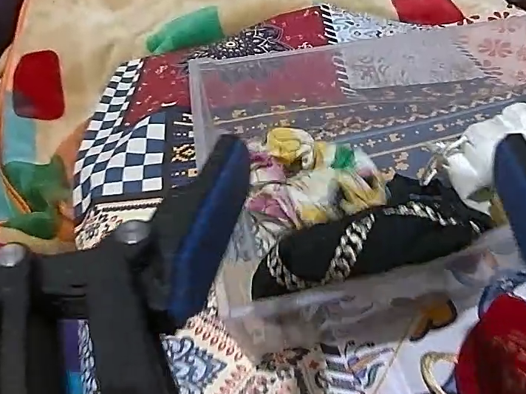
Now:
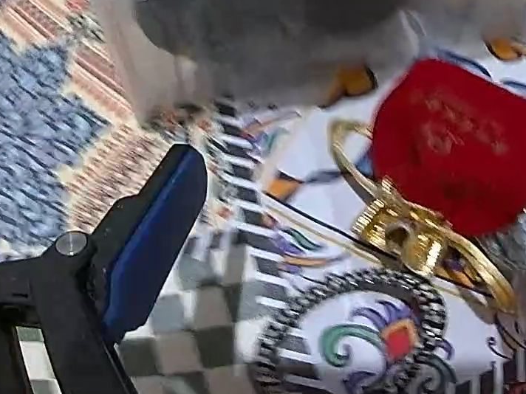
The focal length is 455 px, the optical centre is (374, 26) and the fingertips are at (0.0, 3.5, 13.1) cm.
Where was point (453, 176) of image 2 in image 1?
out of view
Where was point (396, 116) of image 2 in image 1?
[477, 352]
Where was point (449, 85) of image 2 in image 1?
[521, 328]
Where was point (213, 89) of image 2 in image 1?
[318, 334]
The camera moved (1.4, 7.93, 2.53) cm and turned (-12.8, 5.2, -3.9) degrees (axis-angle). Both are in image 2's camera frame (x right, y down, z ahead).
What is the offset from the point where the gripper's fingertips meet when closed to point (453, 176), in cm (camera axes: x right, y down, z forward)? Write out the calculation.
Match in image 1: out of view, so can't triangulate
Depth ≈ 14.4 cm
Right of the camera ≈ 2.6 cm
Down from the camera ≈ 5.0 cm
From the fingertips = (right, down, depth) - fingertips = (2.6, 5.0, 14.4) - (0.0, 3.5, 13.1) = (2.6, 1.5, 1.3) cm
Between the fingers? maybe
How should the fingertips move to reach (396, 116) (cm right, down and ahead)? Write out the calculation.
Match in image 1: (477, 352)
Lens distortion: too large to triangulate
Depth ≈ 17.0 cm
Right of the camera = (x - centre x) * depth / focal length = (396 - 374) * 17.0 / 455 = 0.8 cm
Down from the camera = (y - centre y) * depth / focal length = (116 - 26) * 17.0 / 455 = 3.4 cm
From the fingertips = (right, down, depth) - fingertips = (0.8, 3.4, 17.0) - (0.0, 3.5, 13.1) = (0.8, -0.1, 3.9) cm
Between the fingers? no
